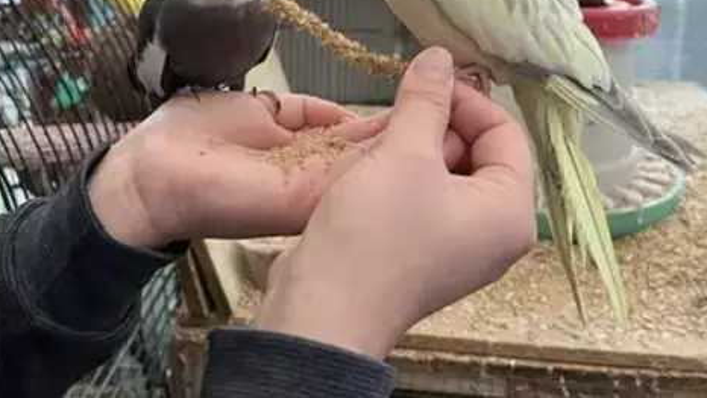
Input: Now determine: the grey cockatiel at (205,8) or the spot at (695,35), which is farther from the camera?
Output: The spot at (695,35).
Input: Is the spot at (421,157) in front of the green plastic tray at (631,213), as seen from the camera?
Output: Yep.
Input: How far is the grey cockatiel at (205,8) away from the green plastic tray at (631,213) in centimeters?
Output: Around 51.7 centimeters.
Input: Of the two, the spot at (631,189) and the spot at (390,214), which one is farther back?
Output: The spot at (631,189).
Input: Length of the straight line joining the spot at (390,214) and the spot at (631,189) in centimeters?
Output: Around 66.6 centimeters.
